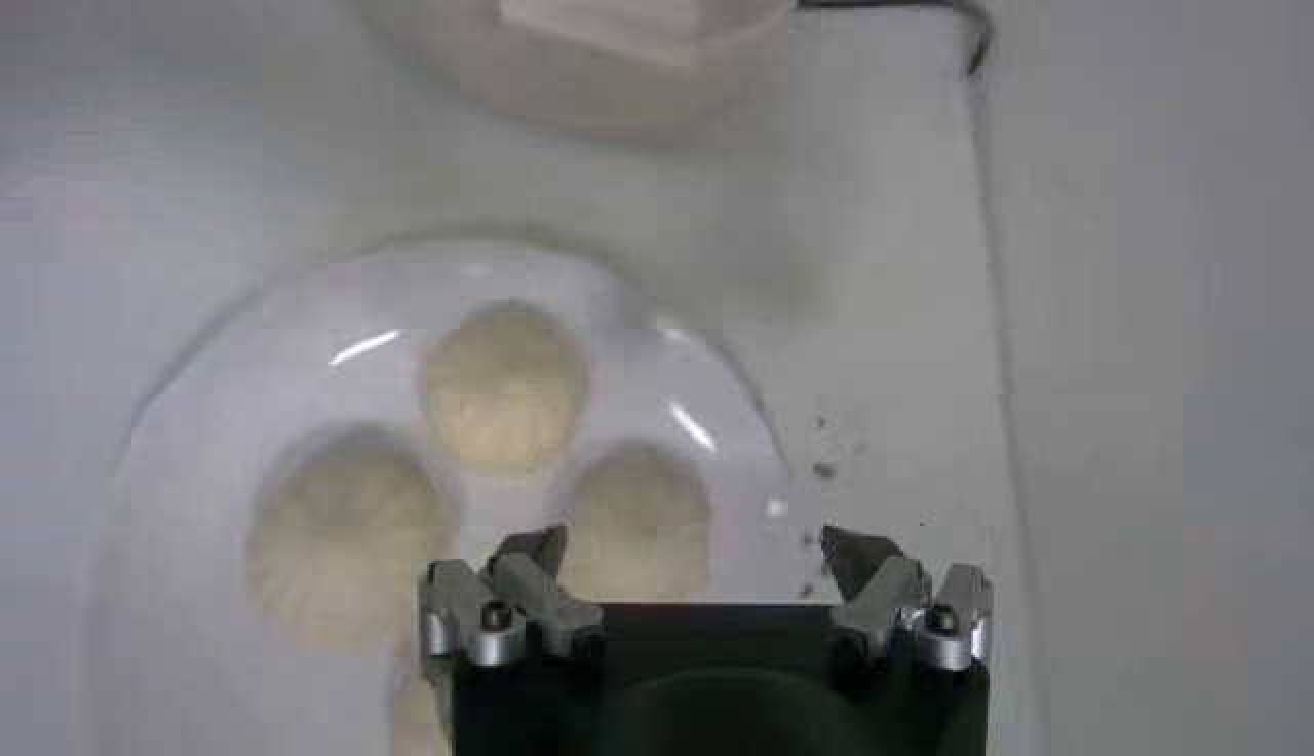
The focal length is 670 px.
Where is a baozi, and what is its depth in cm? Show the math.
Location: (641, 514)
Edges: (573, 522), (709, 522)
Apparent size = 709 - 573 = 136 px
Physical size: about 7.1 cm
Distance from the camera = focal length * physical size / apparent size = 670 * 7.1 / 136 = 35.0 cm
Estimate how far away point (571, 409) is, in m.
0.344
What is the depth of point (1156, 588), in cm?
37.7
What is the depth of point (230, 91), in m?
0.330
